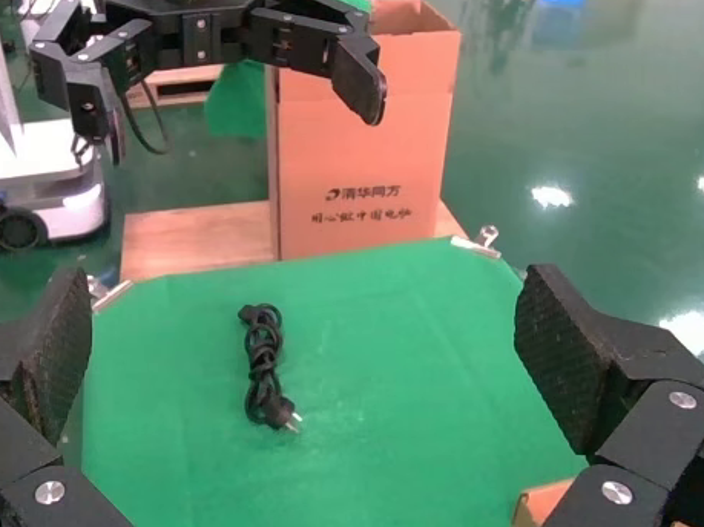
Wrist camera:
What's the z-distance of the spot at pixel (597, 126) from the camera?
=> From the look of it, the spot at pixel (597, 126) is 54.6 in from the camera.
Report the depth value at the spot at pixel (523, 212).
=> The spot at pixel (523, 212) has a depth from the camera of 43.4 in.
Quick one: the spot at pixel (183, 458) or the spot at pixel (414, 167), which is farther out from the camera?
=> Of the pair the spot at pixel (414, 167) and the spot at pixel (183, 458), the one farther out is the spot at pixel (414, 167).
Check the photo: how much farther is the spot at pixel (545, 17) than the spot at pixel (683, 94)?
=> From the camera, the spot at pixel (545, 17) is more distant than the spot at pixel (683, 94) by 19.6 in.
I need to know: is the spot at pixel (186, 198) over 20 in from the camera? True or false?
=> True
